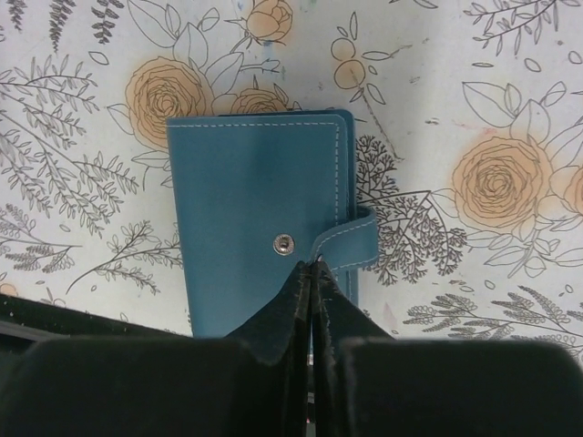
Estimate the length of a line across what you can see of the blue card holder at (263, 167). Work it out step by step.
Actual size: about 7.8 cm
Opposite edges: (179, 229), (361, 206)
Apparent size = sqrt((361 - 179)^2 + (229 - 206)^2) = 183 px
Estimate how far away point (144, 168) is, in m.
0.18
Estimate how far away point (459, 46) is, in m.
0.15
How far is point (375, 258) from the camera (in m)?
0.17
